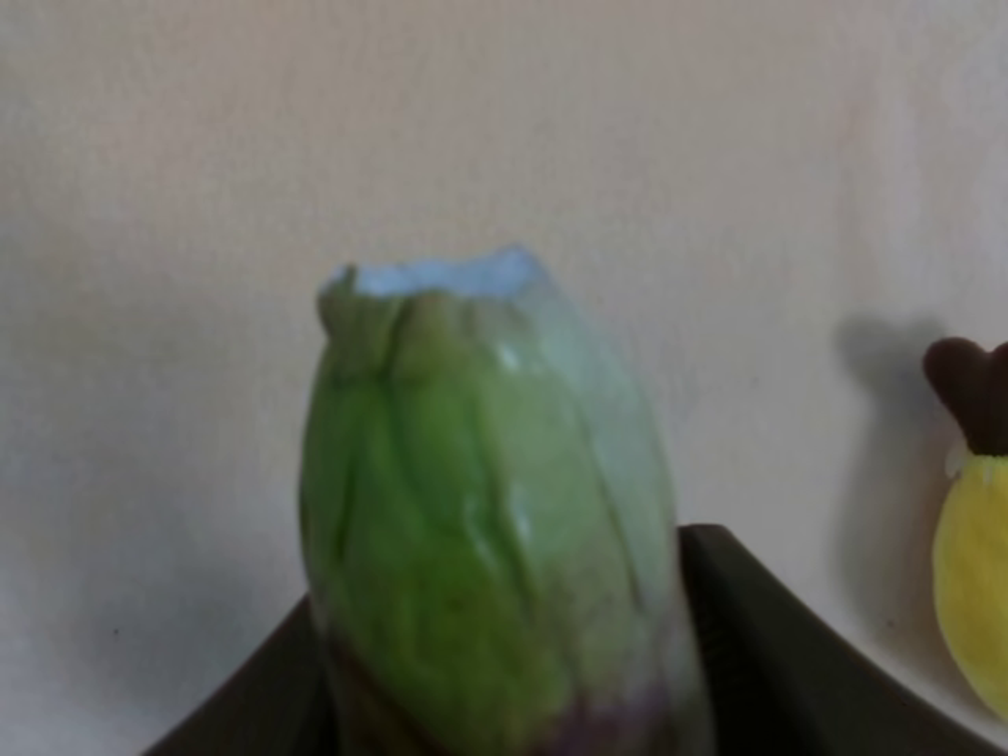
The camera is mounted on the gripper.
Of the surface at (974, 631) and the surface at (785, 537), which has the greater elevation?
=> The surface at (974, 631)
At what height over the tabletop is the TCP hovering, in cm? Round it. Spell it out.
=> Eleven centimetres
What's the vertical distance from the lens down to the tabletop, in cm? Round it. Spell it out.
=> Twenty-three centimetres
